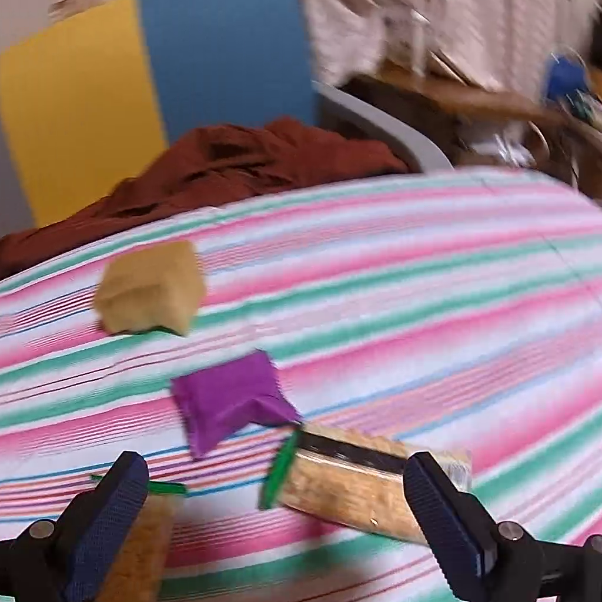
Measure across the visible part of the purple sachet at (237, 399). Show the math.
Actual size ~ 5.8 cm
Opposite edges: (184, 419), (278, 385)
Size in the image = sqrt((278 - 184)**2 + (419 - 385)**2) = 100 px
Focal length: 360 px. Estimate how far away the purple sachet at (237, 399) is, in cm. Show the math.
Depth = focal length * actual size / size in the image = 360 * 5.8 / 100 = 20.9 cm
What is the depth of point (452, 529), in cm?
7.4
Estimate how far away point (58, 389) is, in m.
0.24
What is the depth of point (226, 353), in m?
0.25
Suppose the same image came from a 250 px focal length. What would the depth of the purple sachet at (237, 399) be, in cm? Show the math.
Depth = focal length * actual size / size in the image = 250 * 5.8 / 100 = 14.5 cm
